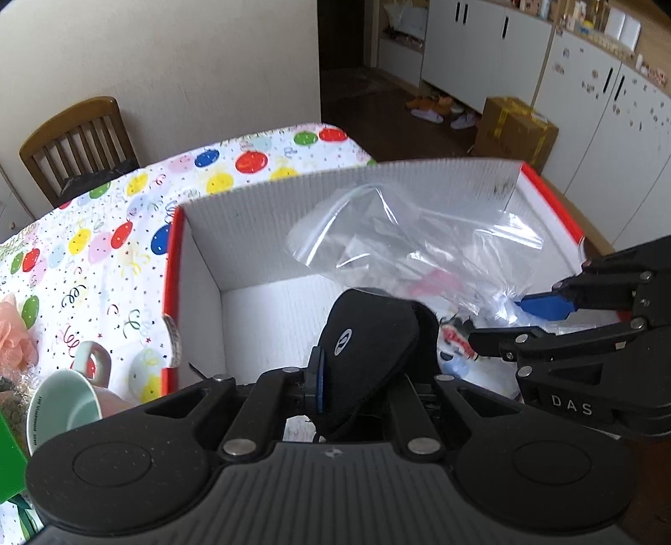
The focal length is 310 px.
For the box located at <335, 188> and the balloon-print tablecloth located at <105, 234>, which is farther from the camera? The balloon-print tablecloth.
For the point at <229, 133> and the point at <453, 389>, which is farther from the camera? The point at <229, 133>.
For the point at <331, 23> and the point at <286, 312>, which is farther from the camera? The point at <331, 23>.
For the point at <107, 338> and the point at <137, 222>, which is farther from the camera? The point at <137, 222>.
